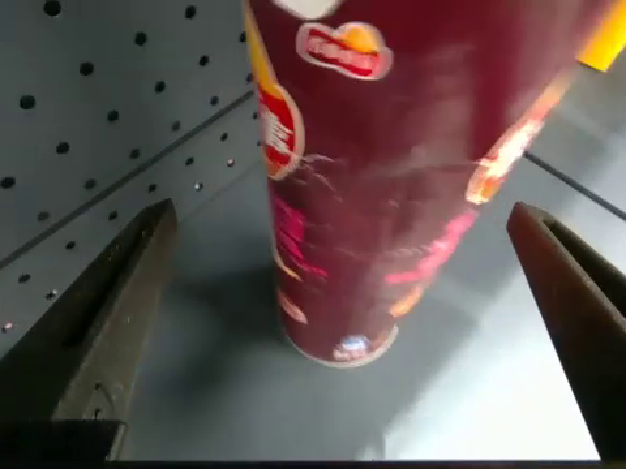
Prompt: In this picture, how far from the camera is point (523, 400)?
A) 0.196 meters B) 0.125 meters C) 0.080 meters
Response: A

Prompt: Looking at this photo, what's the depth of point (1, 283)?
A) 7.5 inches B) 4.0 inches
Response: A

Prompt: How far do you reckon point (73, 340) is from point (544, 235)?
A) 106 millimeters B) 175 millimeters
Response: A

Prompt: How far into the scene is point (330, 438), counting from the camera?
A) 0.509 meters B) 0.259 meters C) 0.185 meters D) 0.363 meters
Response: C

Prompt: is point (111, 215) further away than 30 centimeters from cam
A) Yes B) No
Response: B

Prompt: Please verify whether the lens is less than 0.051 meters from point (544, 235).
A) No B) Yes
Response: A

